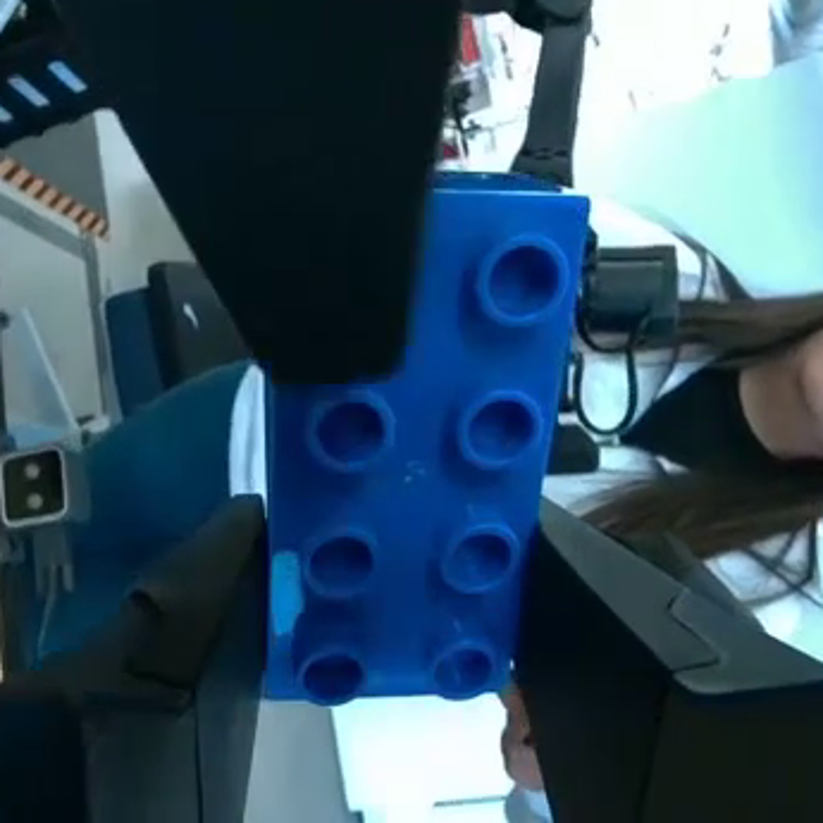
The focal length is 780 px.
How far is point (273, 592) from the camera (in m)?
0.097
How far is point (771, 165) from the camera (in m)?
2.339
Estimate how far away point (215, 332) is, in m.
1.546
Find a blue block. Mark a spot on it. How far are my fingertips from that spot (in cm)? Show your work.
Where the fingertips would meet: pixel (386, 535), depth ≈ 11.0 cm
Blue block: pixel (409, 454), depth ≈ 9.4 cm
Ahead = object depth − fingertip depth = 9.4 − 11.0 = -1.6 cm
Right of the fingertips ≈ 0.1 cm
Down from the fingertips ≈ -1.3 cm
Total distance = √(ahead² + right² + down²) = √((-1.6)² + 0.1² + (-1.3)²) = 2.1 cm
